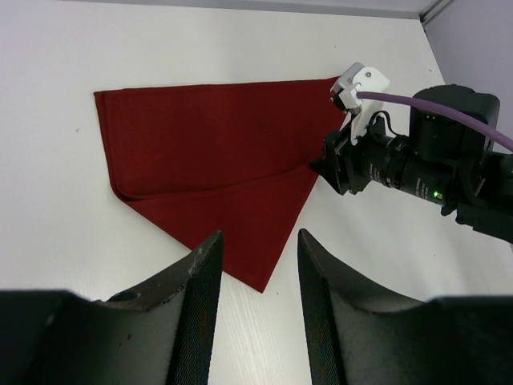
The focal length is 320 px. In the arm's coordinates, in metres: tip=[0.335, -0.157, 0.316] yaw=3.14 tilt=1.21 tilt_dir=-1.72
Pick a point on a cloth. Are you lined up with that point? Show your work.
Cloth: pixel (205, 160)
Going straight down, the gripper lands at: (180, 271)
Offset right in the picture ≈ 0.026 m
Offset up in the picture ≈ 0.163 m
Picture right, in the arm's axes = (cos(yaw), sin(yaw)) = (cos(3.14), sin(3.14)) = (-1.000, 0.002)
Picture up, in the arm's axes = (-sin(yaw), cos(yaw)) = (-0.002, -1.000)
Move = offset right × picture right + offset up × picture up = 0.026 × (-1.000, 0.002) + 0.163 × (-0.002, -1.000) = (-0.026, -0.163) m
Goal = tip + move = (0.335, -0.157) + (-0.026, -0.163) = (0.309, -0.320) m
Distance to move = √((-0.026)² + (-0.163)²) = 0.165 m
Lined up (within 0.02 m)? 0.165 ≥ 0.02, so no
